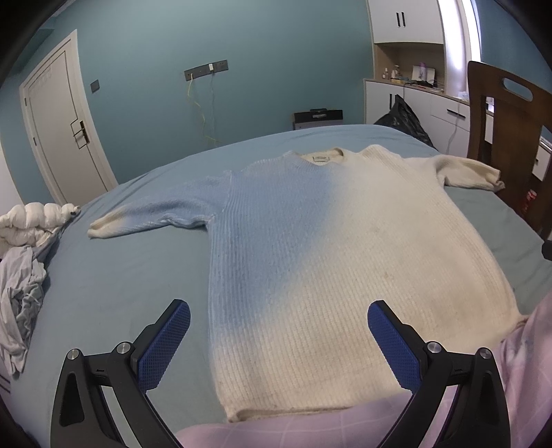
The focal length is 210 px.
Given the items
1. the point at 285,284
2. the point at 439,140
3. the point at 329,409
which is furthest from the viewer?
the point at 439,140

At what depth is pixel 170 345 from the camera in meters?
0.081

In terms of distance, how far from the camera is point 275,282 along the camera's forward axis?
11.65 inches

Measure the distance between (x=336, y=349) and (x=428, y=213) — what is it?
1.095ft

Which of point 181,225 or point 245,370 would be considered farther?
point 181,225

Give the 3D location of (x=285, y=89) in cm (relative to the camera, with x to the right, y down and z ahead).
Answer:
(5.4, -127.9, 149.0)

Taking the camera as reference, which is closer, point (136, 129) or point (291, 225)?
point (291, 225)

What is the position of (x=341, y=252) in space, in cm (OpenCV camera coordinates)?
(9.8, 2.2, 32.4)

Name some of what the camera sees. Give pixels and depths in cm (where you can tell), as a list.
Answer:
- cream knit sweater (345,261): 31.0 cm
- door (58,127)
- blue bed (113,275): 35.1 cm

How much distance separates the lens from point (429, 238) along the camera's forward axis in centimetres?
31.4

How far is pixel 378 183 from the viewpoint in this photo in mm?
453

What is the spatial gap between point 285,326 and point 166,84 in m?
1.960

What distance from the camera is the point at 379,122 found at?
119.1 centimetres

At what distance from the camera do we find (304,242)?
1.142 feet

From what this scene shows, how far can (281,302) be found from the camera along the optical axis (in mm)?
271

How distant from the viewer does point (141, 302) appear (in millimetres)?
298

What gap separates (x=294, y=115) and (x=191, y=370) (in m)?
1.894

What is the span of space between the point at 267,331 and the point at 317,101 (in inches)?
76.48
